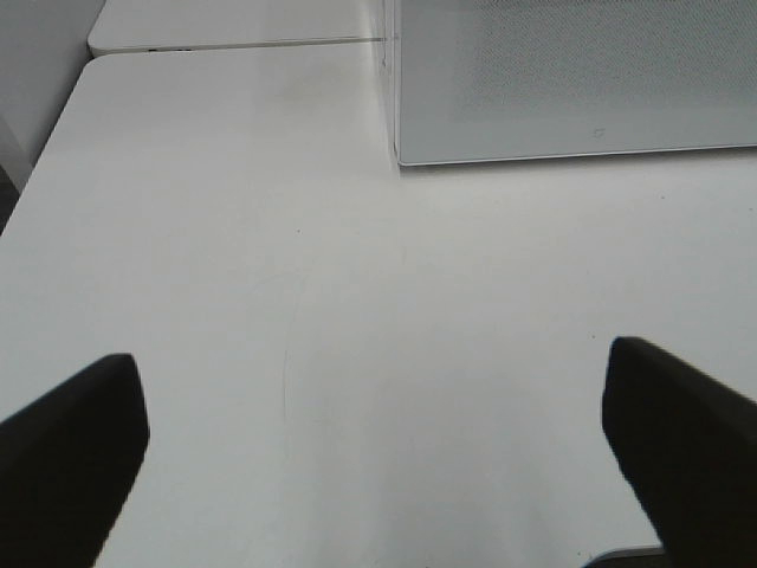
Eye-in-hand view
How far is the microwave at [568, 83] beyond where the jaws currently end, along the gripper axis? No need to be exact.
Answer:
The approach depth from the fingertips to the microwave at [568, 83] is about 39 centimetres.
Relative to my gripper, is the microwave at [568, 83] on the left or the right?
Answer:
Measured against the claw, the microwave at [568, 83] lies right.
